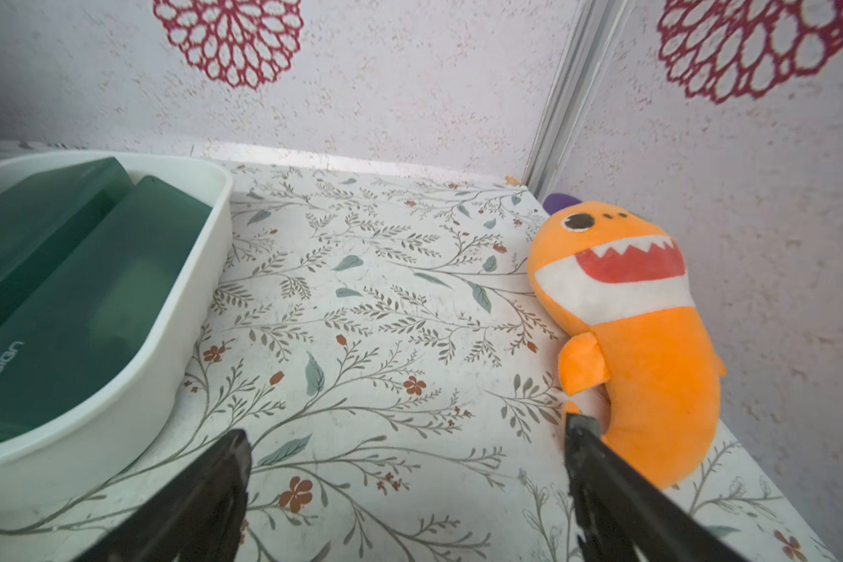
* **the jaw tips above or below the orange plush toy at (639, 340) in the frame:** below
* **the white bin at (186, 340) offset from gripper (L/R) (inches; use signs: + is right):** -5.4
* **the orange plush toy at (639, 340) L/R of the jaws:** right
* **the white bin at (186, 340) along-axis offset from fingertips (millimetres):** 95
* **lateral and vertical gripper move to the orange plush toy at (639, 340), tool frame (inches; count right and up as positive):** 5.9, -2.0
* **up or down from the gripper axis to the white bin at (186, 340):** down
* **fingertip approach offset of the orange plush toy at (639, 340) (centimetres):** 10.9
